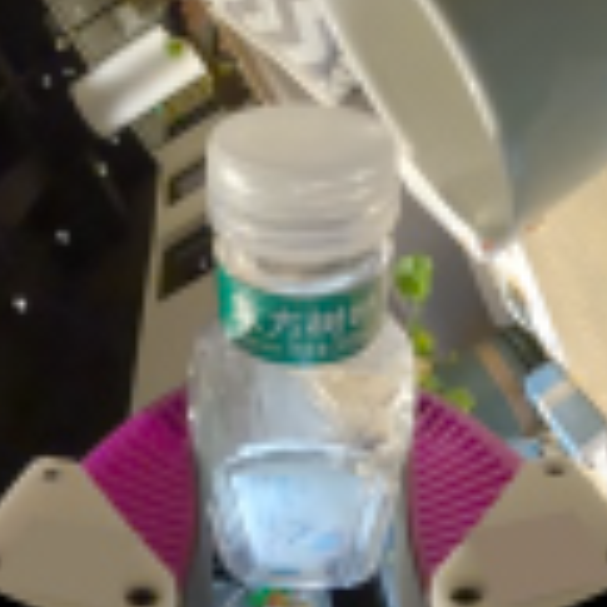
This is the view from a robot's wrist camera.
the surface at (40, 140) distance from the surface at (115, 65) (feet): 3.5
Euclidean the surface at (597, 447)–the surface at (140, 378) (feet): 10.1
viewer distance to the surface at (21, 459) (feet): 10.1
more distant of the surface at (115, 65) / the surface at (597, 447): surface at (115, 65)
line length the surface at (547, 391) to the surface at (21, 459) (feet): 11.2
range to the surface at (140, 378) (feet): 10.6
